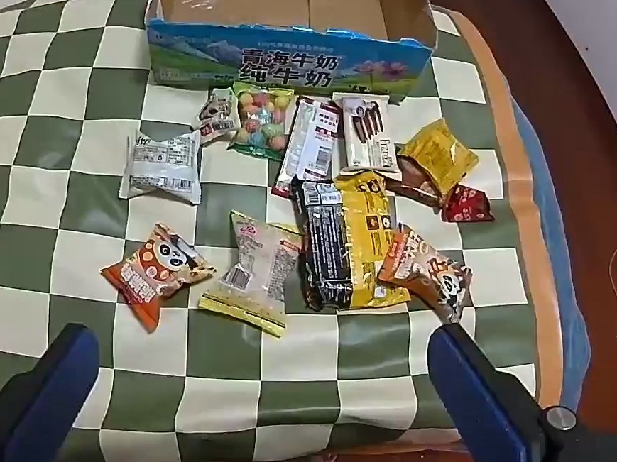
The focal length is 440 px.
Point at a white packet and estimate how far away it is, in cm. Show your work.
Position in the image: (162, 167)
Endpoints: (125, 166), (199, 167)
Apparent size = sqrt((199 - 125)^2 + (167 - 166)^2) = 74 px
Physical size ≈ 7.7 cm
Distance = focal length * physical size / apparent size = 440 * 7.7 / 74 = 45.8 cm
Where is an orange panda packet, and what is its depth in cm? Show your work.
Position in the image: (155, 275)
Endpoints: (125, 302), (187, 244)
Apparent size = sqrt((187 - 125)^2 + (302 - 244)^2) = 85 px
Physical size ≈ 8.4 cm
Distance = focal length * physical size / apparent size = 440 * 8.4 / 85 = 43.5 cm
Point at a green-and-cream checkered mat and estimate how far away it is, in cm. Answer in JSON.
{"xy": [31, 119], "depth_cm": 44.8}
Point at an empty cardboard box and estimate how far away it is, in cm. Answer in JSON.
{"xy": [294, 6], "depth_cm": 53.3}
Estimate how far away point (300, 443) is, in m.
0.371
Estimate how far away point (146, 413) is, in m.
0.365
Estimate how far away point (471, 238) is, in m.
0.447
